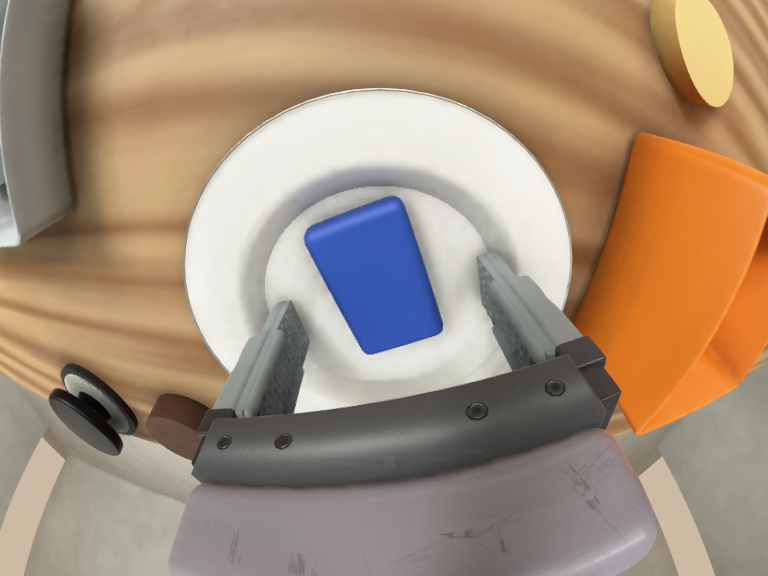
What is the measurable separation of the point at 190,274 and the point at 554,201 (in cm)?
17.2

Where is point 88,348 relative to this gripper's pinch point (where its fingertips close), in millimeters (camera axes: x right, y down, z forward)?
(-263, 47, 21)

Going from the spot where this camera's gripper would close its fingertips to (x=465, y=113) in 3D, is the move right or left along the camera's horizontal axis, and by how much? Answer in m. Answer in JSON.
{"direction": "right", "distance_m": 0.028}

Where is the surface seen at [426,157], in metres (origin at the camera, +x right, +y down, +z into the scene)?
(0.016, -0.050, 0.108)

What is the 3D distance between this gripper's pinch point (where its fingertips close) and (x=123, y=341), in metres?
0.20

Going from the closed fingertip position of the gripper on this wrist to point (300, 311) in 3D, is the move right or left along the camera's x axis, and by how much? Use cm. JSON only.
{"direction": "left", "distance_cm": 4.6}

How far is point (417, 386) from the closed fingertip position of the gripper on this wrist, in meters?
0.07

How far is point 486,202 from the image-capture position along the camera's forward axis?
0.12 meters

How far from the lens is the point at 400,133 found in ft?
0.34

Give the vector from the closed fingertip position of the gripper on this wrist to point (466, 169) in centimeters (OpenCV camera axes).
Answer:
(3.1, -5.4, -4.2)

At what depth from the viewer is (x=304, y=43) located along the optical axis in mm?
93

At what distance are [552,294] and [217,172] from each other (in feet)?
0.55

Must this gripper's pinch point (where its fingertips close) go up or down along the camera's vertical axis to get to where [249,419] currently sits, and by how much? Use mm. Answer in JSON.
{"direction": "down", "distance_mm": 27}

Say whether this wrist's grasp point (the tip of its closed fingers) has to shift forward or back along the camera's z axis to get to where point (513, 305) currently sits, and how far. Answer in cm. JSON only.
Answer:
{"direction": "back", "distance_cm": 5.3}

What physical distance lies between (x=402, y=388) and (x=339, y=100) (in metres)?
0.16

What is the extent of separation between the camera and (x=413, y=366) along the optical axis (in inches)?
7.16

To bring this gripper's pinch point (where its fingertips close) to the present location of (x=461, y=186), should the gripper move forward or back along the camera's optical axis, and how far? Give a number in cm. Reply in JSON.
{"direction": "back", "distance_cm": 3.7}

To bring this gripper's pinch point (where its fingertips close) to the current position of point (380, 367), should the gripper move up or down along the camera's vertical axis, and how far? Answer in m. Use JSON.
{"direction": "down", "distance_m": 0.041}

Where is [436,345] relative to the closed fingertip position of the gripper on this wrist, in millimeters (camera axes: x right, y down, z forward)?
(29, 27, 20)

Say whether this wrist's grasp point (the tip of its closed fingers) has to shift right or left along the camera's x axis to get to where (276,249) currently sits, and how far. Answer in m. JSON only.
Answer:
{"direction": "left", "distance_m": 0.052}
